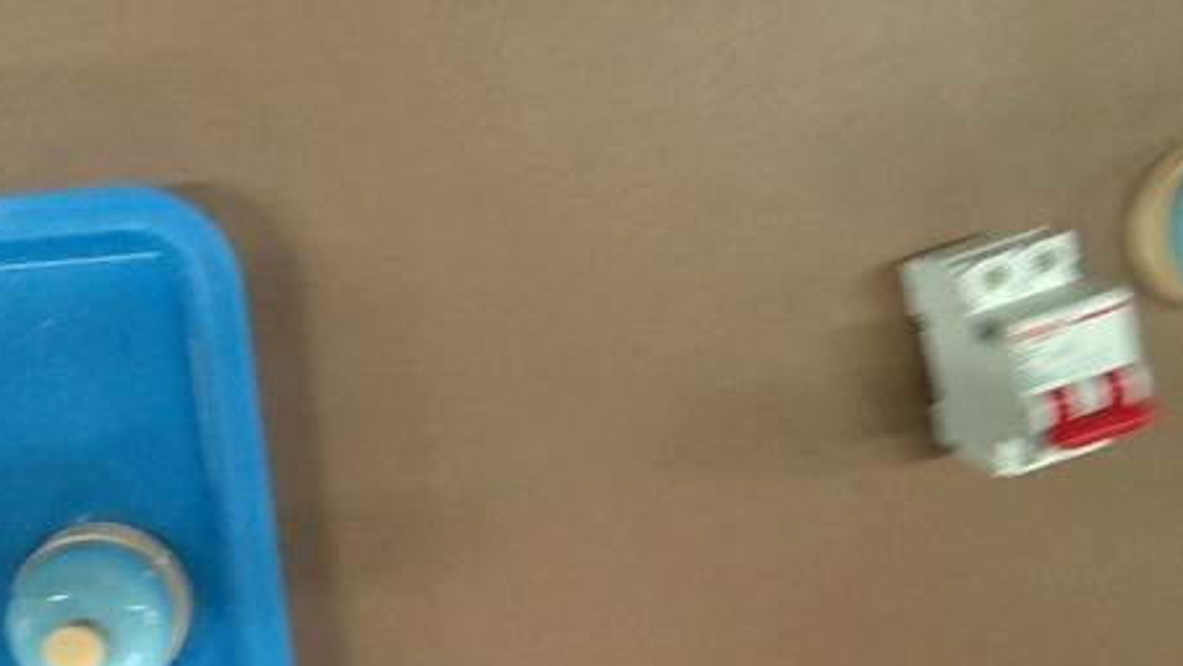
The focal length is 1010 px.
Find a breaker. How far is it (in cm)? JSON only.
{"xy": [1038, 372], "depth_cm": 31.4}
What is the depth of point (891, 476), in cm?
38.9
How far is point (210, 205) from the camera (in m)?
0.36
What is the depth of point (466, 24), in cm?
34.7
